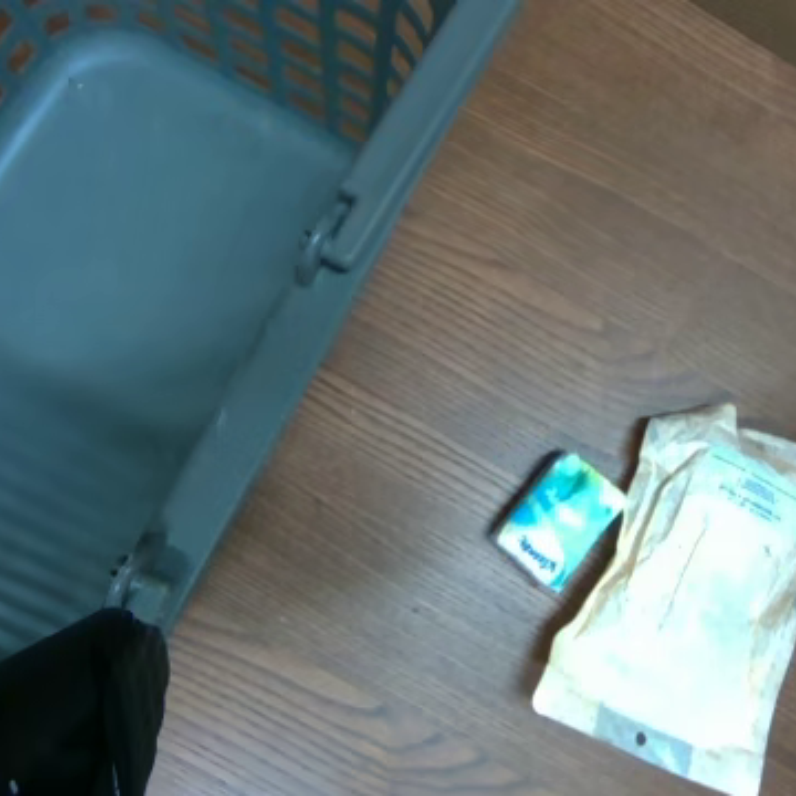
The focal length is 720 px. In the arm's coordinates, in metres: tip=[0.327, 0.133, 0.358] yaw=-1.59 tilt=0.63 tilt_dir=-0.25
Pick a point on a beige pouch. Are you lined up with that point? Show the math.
Beige pouch: pixel (673, 651)
Going straight down, the gripper lands at: (395, 540)
Offset right in the image ≈ 0.167 m
Offset up in the image ≈ -0.064 m
Image right, in the arm's axes = (cos(yaw), sin(yaw)) = (cos(-1.59), sin(-1.59)) = (-0.019, -1.000)
Image up, in the arm's axes = (-sin(yaw), cos(yaw)) = (1.000, -0.019)
Move = offset right · image right + offset up · image up = 0.167 · (-0.019, -1.000) + (-0.064) · (1.000, -0.019) = (-0.067, -0.166) m
Target = tip + move = (0.327, 0.133) + (-0.067, -0.166) = (0.260, -0.033) m
Length of the move = √((-0.067)² + (-0.166)²) = 0.179 m
Lined up (within 0.02 m)? 0.179 ≥ 0.02, so no
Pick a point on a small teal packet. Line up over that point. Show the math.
Small teal packet: pixel (569, 507)
Going straight down, the gripper lands at: (395, 540)
Offset right in the image ≈ 0.104 m
Offset up in the image ≈ 0.022 m
Image right, in the arm's axes = (cos(yaw), sin(yaw)) = (cos(-1.59), sin(-1.59)) = (-0.019, -1.000)
Image up, in the arm's axes = (-sin(yaw), cos(yaw)) = (1.000, -0.019)
Move = offset right · image right + offset up · image up = 0.104 · (-0.019, -1.000) + 0.022 · (1.000, -0.019) = (0.020, -0.104) m
Target = tip + move = (0.327, 0.133) + (0.020, -0.104) = (0.347, 0.029) m
Length of the move = √(0.020² + (-0.104)²) = 0.106 m
Lined up already (within 0.02 m)? 0.106 ≥ 0.02, so no
